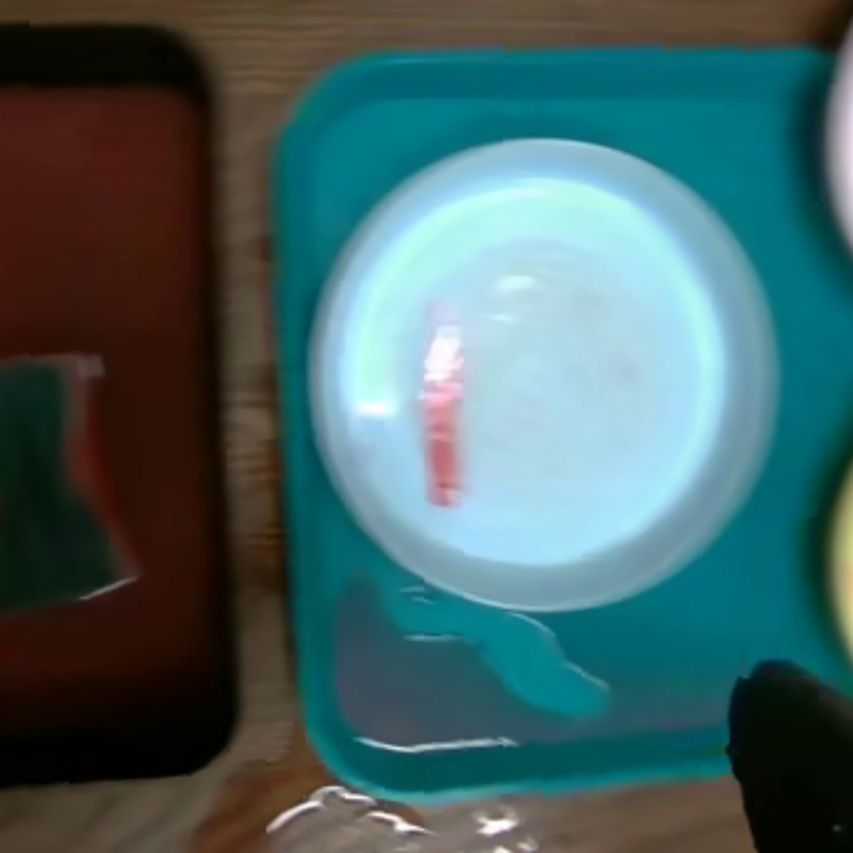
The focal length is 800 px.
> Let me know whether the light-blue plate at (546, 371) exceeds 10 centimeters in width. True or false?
true
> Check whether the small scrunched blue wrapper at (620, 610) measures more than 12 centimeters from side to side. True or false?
no small scrunched blue wrapper in this image
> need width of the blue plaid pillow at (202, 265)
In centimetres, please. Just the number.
not in the image
